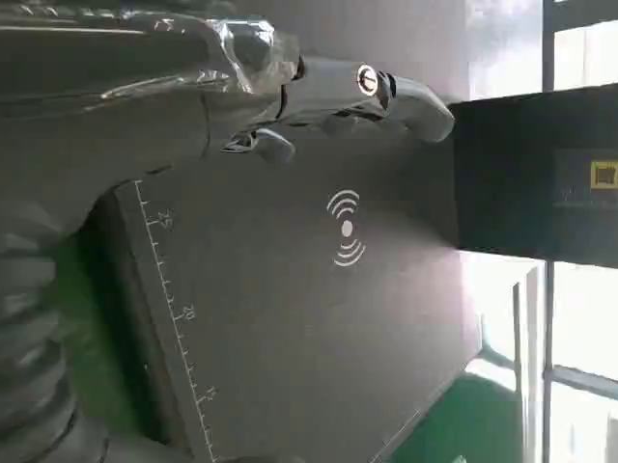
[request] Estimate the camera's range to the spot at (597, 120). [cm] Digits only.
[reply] 29.3
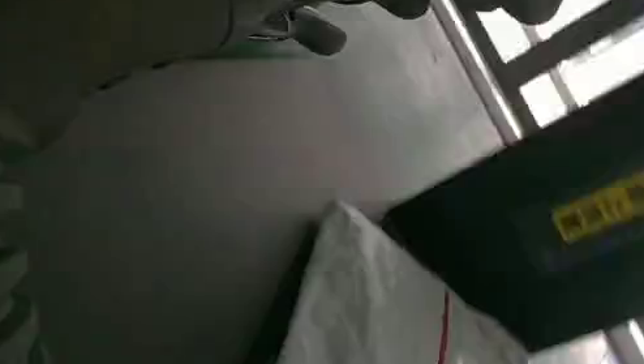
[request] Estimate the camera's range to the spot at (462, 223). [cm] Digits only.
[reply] 41.1
